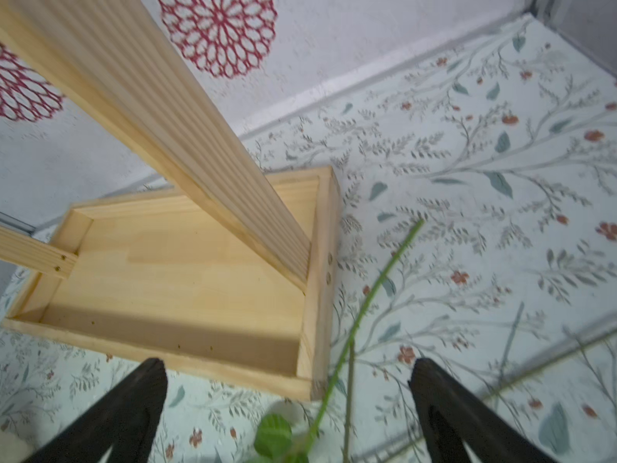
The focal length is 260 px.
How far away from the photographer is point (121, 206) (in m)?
0.48

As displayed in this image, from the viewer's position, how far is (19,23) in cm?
7.4

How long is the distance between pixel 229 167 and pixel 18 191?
2.463ft

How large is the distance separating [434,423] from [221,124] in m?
0.17

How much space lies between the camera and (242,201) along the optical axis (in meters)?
0.17

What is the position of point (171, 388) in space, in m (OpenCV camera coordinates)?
(-0.176, 0.186, 0.319)

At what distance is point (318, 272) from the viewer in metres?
0.27

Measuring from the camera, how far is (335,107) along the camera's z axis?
453 mm

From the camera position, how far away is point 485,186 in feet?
1.02

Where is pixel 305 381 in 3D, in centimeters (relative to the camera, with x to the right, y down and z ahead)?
(-0.3, 12.1, 22.8)

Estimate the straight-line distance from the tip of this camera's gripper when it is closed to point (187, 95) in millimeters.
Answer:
134

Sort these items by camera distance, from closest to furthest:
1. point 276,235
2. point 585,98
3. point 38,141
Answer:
1. point 276,235
2. point 585,98
3. point 38,141

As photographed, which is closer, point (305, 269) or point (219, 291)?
point (305, 269)

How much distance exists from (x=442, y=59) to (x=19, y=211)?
39.04 inches

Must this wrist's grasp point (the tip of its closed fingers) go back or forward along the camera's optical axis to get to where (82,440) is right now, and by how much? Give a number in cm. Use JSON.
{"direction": "back", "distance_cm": 3.9}

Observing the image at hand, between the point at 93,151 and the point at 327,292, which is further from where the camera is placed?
the point at 93,151

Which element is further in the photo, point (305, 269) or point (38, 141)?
point (38, 141)

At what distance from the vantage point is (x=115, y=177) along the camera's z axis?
57.6 centimetres

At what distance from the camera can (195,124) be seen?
13.6 centimetres

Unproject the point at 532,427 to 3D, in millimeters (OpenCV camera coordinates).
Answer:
(171, 141, 217)

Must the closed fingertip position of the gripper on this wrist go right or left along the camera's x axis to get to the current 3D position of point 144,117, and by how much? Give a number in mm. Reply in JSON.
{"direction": "left", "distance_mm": 66}

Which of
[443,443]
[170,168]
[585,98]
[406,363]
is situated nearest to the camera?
[443,443]

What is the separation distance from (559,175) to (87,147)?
2.506 ft

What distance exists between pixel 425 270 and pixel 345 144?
0.701ft

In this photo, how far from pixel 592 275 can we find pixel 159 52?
363mm

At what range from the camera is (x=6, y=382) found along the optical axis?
0.41m

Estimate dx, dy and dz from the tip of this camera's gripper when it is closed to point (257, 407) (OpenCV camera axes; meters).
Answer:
(-0.049, 0.130, 0.185)
